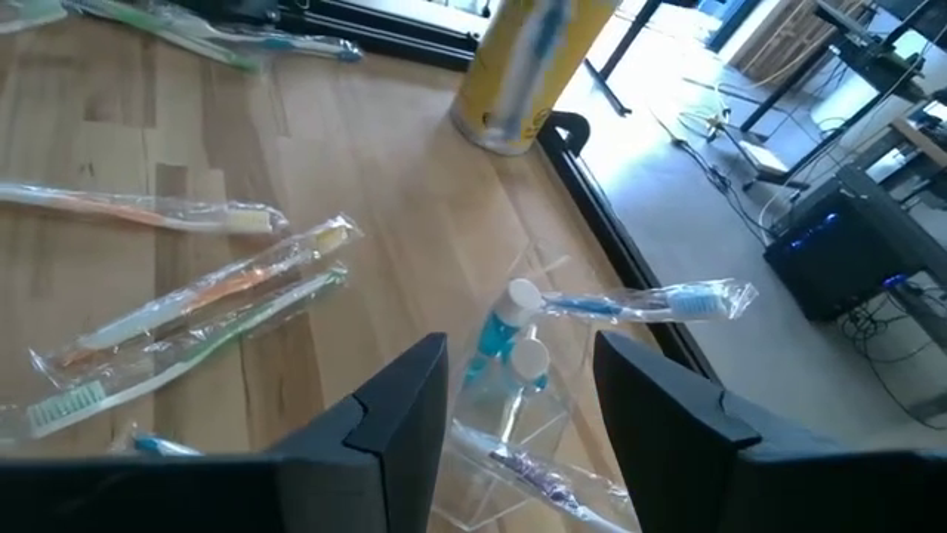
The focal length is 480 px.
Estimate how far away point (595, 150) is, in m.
2.560
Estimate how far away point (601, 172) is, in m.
2.436
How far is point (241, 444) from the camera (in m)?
0.260
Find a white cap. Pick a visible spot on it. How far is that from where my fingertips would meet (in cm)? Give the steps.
Where the fingertips would meet: at (529, 347), depth ~ 10.9 cm
White cap: at (530, 354), depth ~ 24.9 cm
Ahead = object depth - fingertip depth = 24.9 - 10.9 = 14.0 cm
Right of the fingertips ~ 1.4 cm
Down from the fingertips ~ 2.8 cm
Distance = sqrt(ahead**2 + right**2 + down**2) = sqrt(14.0**2 + 1.4**2 + 2.8**2) = 14.3 cm
